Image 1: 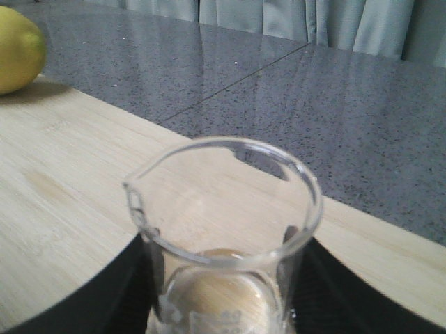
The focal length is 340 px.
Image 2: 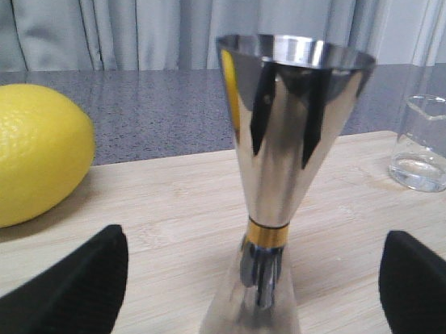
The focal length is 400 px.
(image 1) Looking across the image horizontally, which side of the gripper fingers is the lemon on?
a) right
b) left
b)
